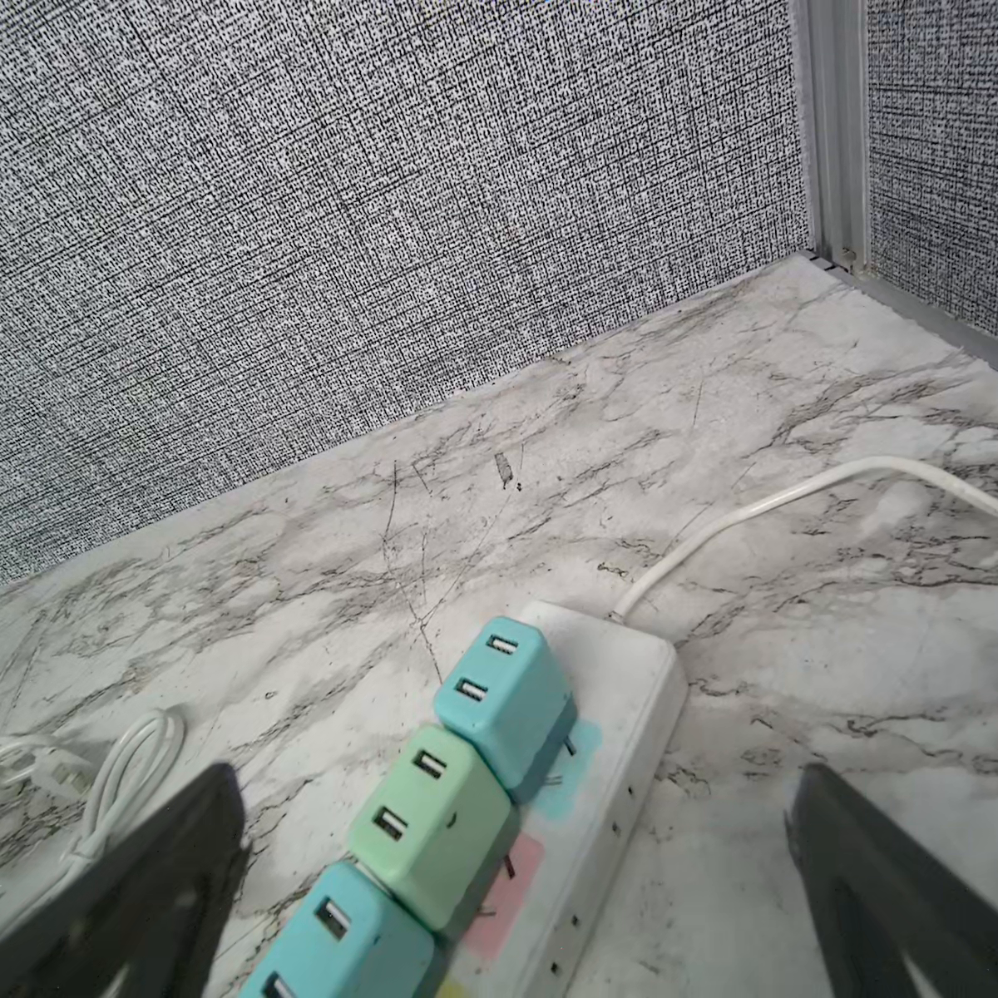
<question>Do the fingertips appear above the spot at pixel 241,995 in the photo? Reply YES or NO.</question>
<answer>YES.</answer>
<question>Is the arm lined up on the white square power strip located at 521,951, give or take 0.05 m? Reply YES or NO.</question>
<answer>NO.</answer>
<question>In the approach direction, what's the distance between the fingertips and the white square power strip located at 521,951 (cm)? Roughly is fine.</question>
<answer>Approximately 3 cm.</answer>
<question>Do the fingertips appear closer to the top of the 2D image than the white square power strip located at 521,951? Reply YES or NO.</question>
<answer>YES.</answer>
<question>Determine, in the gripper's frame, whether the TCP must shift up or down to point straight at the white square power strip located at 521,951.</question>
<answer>Down.</answer>
